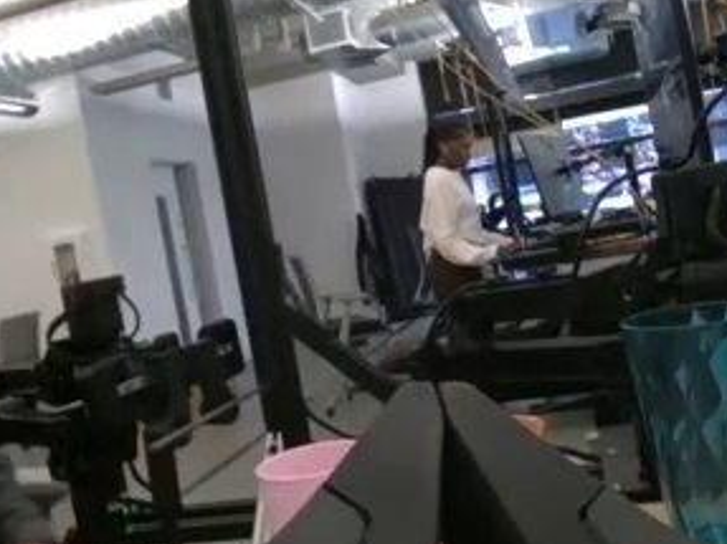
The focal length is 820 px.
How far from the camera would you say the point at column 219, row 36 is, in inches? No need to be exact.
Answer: 32in
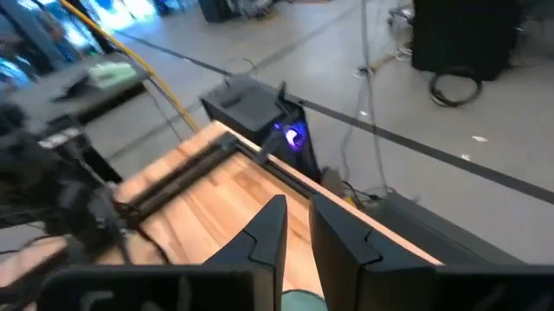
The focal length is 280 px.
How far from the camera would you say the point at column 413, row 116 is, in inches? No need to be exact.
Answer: 78in
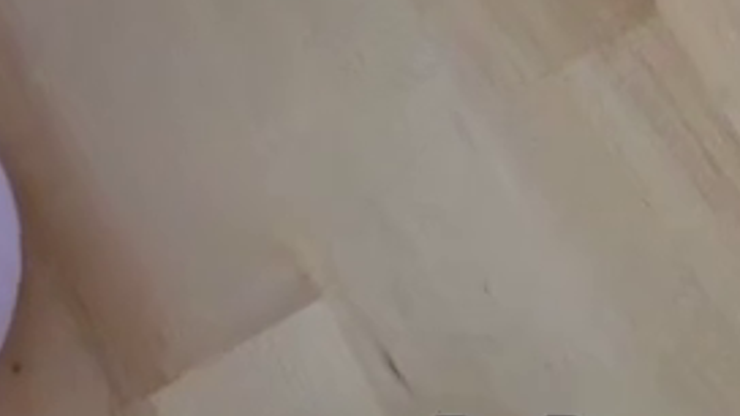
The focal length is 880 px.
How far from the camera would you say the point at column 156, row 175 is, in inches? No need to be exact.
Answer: 8in
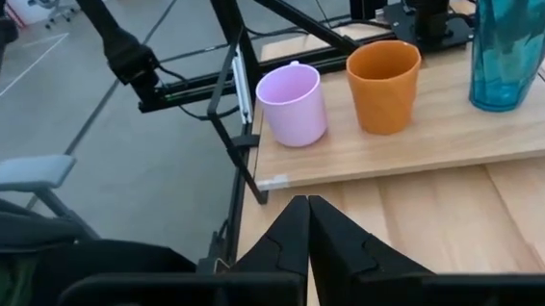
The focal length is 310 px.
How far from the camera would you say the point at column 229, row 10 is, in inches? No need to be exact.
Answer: 22in
